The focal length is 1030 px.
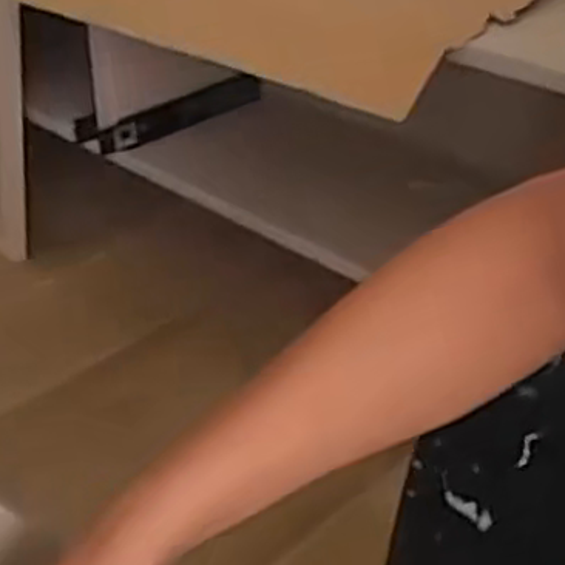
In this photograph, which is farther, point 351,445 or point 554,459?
point 554,459

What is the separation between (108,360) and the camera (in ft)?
4.521

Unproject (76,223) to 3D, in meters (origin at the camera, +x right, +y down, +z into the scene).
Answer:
(-0.335, -0.098, 1.690)

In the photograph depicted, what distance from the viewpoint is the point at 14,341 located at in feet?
4.372

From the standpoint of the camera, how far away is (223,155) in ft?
4.502

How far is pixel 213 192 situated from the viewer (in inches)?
53.39

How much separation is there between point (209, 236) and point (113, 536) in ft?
3.130

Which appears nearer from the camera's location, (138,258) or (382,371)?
(382,371)

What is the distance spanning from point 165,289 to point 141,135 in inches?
8.31

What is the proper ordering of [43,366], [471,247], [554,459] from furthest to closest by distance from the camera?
[43,366] > [554,459] > [471,247]

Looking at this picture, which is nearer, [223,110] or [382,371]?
[382,371]

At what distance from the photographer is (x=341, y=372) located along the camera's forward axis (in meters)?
0.481

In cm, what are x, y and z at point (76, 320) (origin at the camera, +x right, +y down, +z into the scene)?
(-26.9, 4.8, 137.4)

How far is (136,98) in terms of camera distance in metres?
1.364

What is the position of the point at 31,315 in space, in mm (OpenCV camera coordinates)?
(-325, 41, 1361)

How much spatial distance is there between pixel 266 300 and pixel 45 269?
0.316 meters

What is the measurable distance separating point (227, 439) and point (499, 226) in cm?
15.9

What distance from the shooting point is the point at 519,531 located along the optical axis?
66.1 centimetres

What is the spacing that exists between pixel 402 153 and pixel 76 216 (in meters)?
0.576

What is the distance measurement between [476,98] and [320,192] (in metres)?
0.239

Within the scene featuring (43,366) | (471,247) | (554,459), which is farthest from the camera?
(43,366)

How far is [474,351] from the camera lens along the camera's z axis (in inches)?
18.90

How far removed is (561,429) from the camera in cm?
64.6
